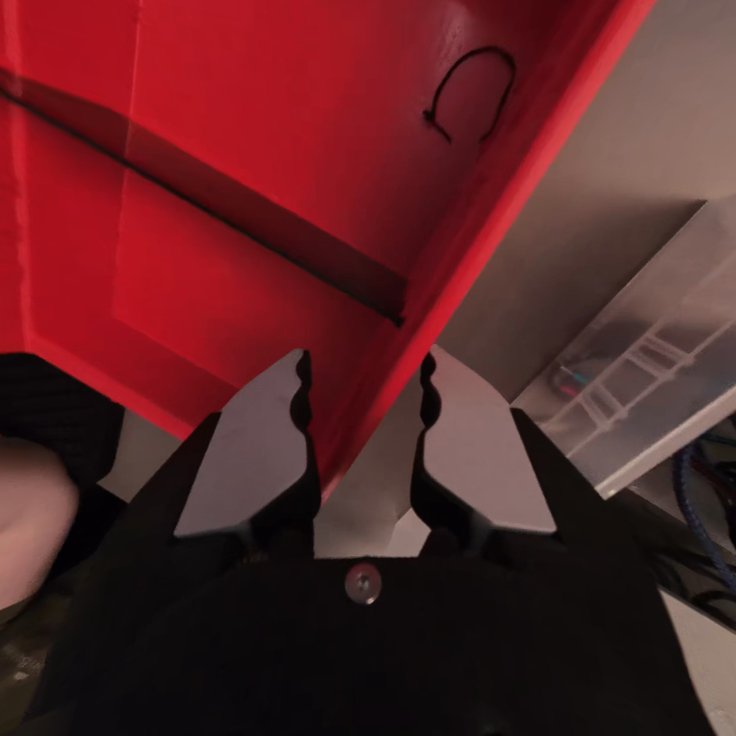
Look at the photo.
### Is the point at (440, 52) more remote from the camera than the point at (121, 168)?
no

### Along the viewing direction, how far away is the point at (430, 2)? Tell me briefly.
Roughly 129 mm.

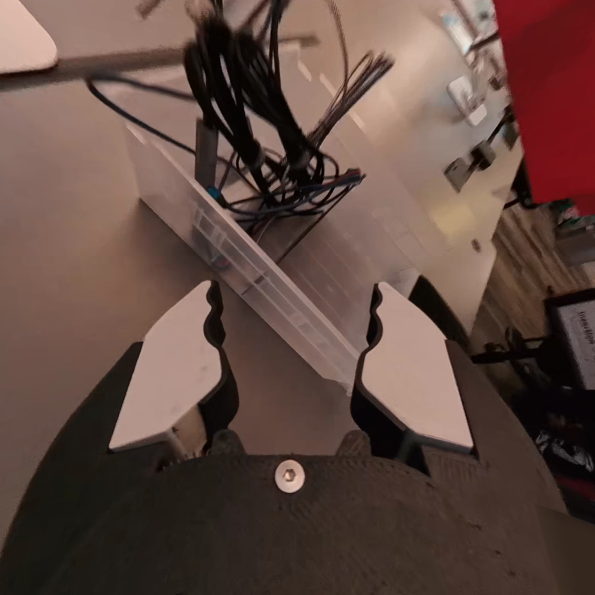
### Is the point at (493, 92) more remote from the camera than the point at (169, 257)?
yes

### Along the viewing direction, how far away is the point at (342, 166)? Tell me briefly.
Roughly 298 mm.

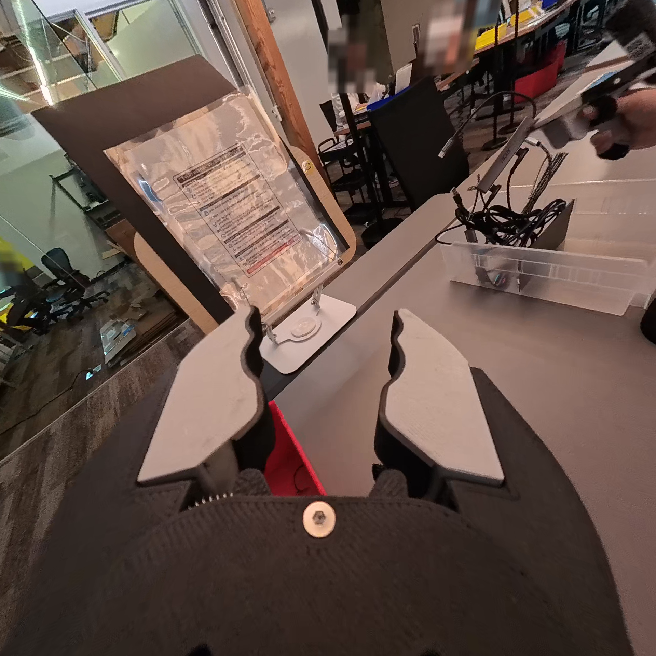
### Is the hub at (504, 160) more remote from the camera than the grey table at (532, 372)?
yes

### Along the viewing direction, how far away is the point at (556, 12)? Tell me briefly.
Roughly 2917 mm.

